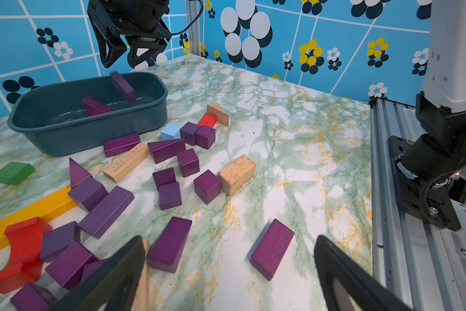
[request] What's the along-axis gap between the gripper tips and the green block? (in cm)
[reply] 16.2 centimetres more.
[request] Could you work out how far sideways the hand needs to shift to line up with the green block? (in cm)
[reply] About 31.2 centimetres left.
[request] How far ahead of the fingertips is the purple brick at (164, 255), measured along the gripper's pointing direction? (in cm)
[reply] The purple brick at (164, 255): 5.7 centimetres.
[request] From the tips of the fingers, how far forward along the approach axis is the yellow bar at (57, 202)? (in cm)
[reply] 11.3 centimetres in the pointing direction.
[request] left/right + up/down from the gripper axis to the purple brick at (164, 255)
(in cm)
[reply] 6.7 centimetres left and 9.8 centimetres down, roughly.
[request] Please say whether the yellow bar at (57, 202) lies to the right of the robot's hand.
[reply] Nope
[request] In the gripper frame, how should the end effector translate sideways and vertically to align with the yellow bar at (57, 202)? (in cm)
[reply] Move 22.4 centimetres left and 8.0 centimetres down.
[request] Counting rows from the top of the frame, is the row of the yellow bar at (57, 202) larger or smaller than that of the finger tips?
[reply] The row number is smaller for the yellow bar at (57, 202).
